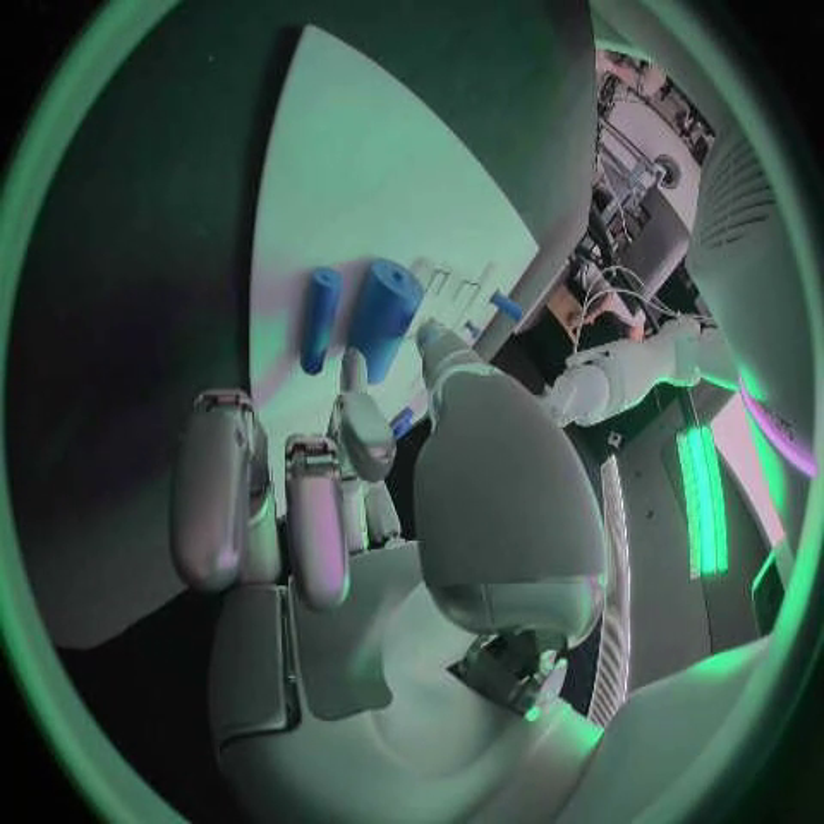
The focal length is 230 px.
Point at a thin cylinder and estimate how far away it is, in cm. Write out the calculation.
Location: (320, 320)
Edges: (310, 374), (328, 269)
Size in the image = sqrt((328 - 310)^2 + (374 - 269)^2) = 107 px
Actual size ≈ 4.9 cm
Depth = focal length * actual size / size in the image = 230 * 4.9 / 107 = 10.5 cm
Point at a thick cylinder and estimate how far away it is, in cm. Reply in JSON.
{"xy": [385, 308], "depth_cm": 11.3}
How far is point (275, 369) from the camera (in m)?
0.118
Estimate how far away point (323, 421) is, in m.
0.198
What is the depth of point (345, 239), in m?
0.095
